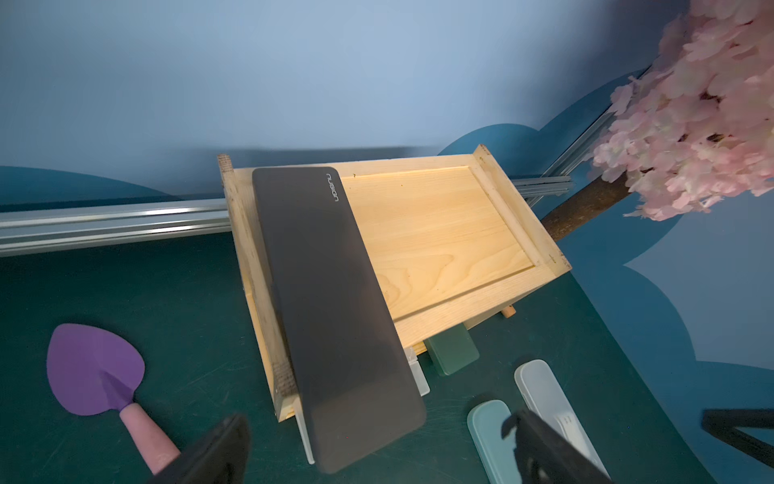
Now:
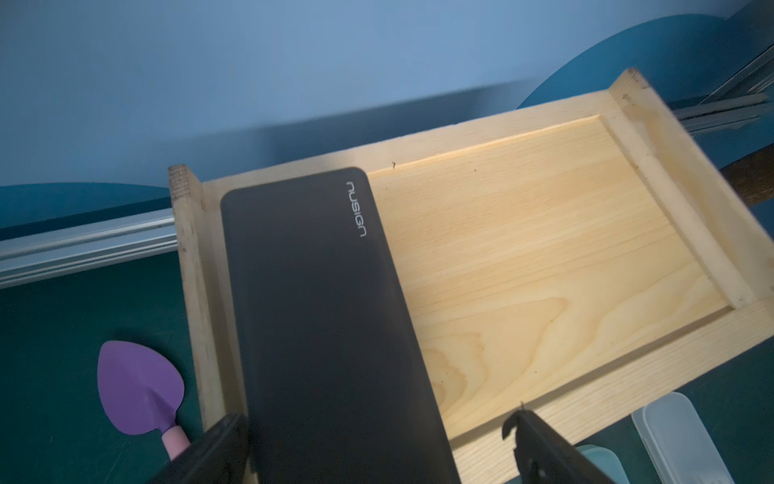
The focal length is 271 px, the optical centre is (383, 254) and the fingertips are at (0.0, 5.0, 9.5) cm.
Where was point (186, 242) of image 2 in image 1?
[233, 195]
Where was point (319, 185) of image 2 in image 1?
[310, 173]
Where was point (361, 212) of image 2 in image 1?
[335, 189]
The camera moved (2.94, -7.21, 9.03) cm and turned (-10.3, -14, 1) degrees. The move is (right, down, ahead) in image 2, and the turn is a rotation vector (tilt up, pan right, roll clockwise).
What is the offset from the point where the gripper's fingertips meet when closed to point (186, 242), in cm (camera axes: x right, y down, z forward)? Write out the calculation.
Same point in image 1: (233, 195)
Lens distortion: small
Corrected for the turn = (233, 195) rotated by (10.3, 14, -1) degrees = (304, 152)
Shift in x = 304 - 186 = 118 px
Pixels from centre = 304 - 383 = -79 px
Depth = (focal length * move right - pixels from centre * move ahead) / shift = (271 * 2.94 - (-79) * 9.03) / 118 = (796.74 - (-713.37)) / 118 = 1510.11 / 118 = 12.8 cm
Right of the camera = (x - centre x) * depth / focal length = (186 - 383) * 12.8 / 271 = -9.3 cm
Down from the camera = (y - centre y) * depth / focal length = (242 - 254) * 12.8 / 271 = -0.6 cm
Offset = (right, down, depth) - fingertips = (-9.3, -0.6, 12.8) - (0.0, 5.0, 9.5) = (-9.3, -5.6, 3.3) cm
Between the fingers? no
